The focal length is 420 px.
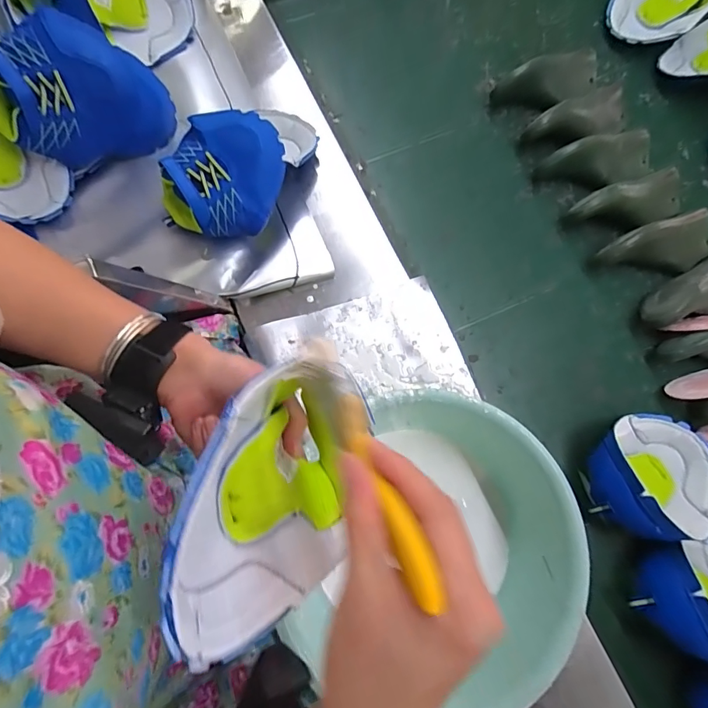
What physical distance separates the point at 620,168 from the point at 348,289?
0.454m

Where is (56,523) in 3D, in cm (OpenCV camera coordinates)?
(-13.6, 7.7, 19.3)

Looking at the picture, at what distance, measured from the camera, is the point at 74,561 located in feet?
0.635

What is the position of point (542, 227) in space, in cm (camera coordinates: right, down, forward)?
(29.6, -19.9, 66.5)

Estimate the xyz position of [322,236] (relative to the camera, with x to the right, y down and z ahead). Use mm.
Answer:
(-45, -169, 608)

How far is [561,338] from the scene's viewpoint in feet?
2.065

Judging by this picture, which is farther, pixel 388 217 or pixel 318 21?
pixel 318 21

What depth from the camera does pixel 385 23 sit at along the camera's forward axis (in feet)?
2.427

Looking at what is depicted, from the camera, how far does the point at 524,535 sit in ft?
1.646

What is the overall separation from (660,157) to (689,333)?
32.0 centimetres

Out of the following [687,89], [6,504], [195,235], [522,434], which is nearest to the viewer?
[6,504]

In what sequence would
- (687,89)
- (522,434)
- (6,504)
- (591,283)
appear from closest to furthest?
1. (6,504)
2. (522,434)
3. (591,283)
4. (687,89)

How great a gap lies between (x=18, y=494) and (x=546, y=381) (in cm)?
60.8

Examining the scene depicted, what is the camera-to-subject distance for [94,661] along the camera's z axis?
18.8 cm

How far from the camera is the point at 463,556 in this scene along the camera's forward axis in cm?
17.8

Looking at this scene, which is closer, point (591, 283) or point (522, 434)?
point (522, 434)

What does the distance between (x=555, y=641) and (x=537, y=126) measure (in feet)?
2.227

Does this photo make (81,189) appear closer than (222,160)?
No

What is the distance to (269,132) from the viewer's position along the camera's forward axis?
53.1 cm

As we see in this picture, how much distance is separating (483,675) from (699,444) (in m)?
0.417

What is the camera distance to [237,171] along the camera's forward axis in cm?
53.0

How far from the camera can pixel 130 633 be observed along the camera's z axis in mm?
212

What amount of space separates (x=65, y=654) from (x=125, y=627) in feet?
0.112
